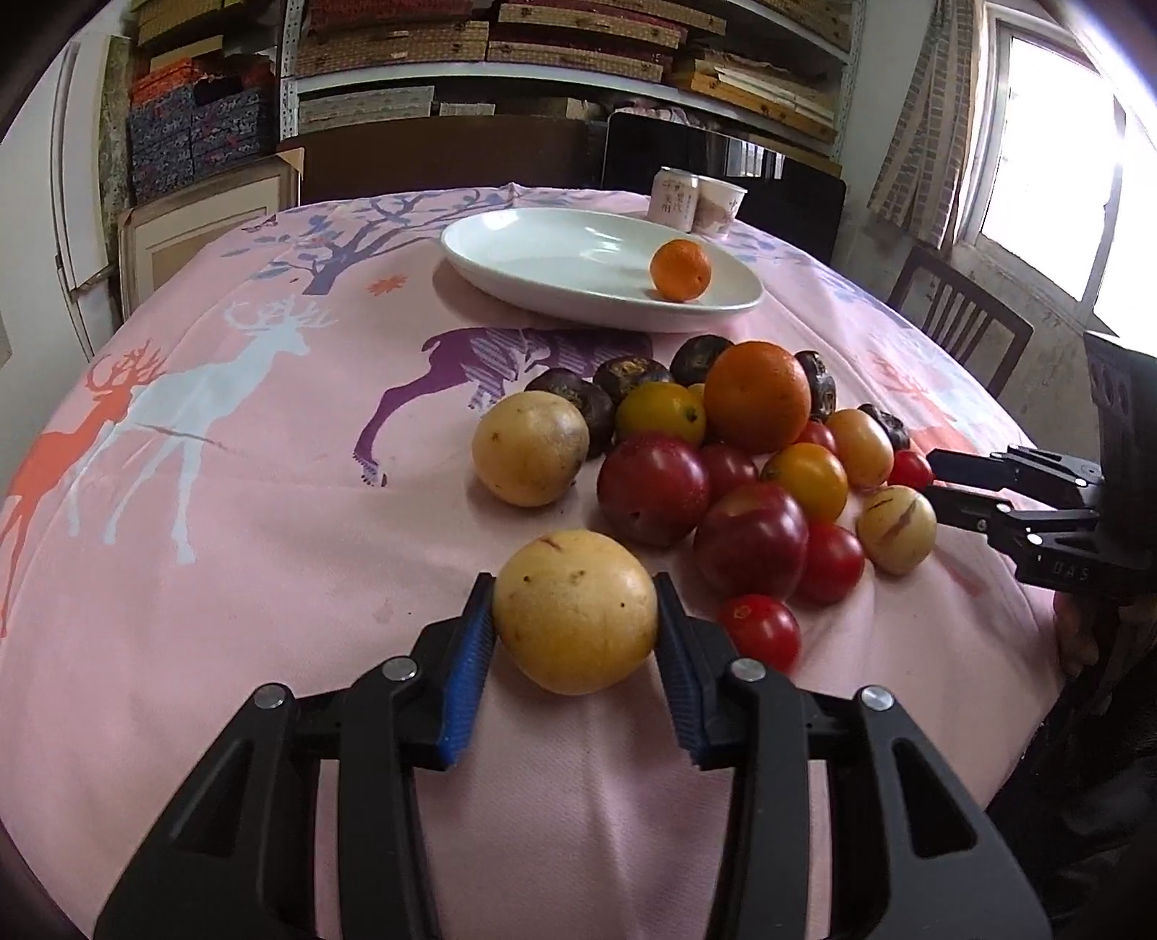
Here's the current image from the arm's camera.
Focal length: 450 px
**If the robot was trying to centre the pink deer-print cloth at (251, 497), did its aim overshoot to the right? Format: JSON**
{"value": "yes"}

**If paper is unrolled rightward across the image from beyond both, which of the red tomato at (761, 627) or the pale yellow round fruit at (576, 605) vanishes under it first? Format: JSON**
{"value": "the pale yellow round fruit"}

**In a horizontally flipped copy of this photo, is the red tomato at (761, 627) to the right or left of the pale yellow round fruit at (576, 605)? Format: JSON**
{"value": "left"}

